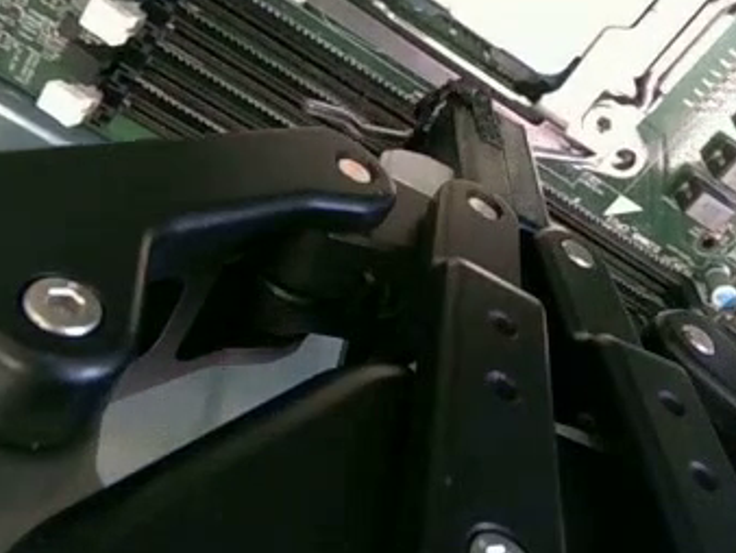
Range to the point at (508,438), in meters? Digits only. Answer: 0.079
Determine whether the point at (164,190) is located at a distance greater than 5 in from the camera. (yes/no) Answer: No
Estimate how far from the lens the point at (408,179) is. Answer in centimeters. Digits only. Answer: 12.9
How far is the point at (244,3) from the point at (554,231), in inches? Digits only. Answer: 3.3
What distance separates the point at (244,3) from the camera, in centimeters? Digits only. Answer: 17.2
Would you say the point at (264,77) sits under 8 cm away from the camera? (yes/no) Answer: No
